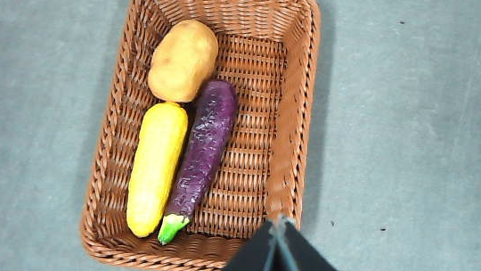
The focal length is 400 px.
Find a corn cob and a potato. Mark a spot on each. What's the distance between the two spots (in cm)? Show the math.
Corn cob: at (157, 168), depth ≈ 37.9 cm
Potato: at (183, 60), depth ≈ 39.5 cm
Difference in the image plane ≈ 10.8 cm
Depth difference = 39.5 − 37.9 = 1.6 cm
Distance = √(difference in the image plane² + depth difference²) = √(10.8² + 1.6²) = 10.9 cm
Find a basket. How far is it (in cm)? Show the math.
Pixel: (293, 109)
Edges: (104, 116), (307, 137)
Size in pixels = √((307 − 104)² + (137 − 116)²) = 204 px
Physical size ≈ 19.2 cm
Distance from the camera = focal length × physical size / size in pixels = 400 × 19.2 / 204 = 37.6 cm
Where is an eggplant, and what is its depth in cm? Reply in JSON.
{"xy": [202, 148], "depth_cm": 39.0}
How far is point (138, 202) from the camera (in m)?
0.37
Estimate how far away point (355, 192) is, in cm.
43.7
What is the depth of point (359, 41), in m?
0.48
